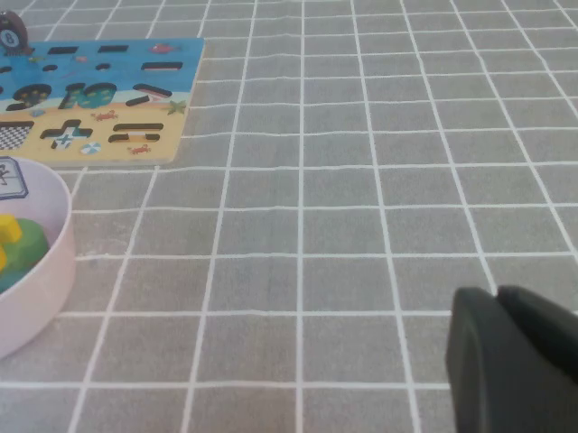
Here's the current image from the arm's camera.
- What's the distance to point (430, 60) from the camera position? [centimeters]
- Roughly 44.8 cm from the viewpoint.
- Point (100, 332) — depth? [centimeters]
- Looks like 26.5 cm.
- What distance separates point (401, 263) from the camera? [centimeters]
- Depth: 28.9 cm.
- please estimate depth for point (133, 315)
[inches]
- I'd estimate 10.7 in.
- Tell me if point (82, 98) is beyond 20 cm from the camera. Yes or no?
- yes
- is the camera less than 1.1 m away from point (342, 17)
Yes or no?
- yes
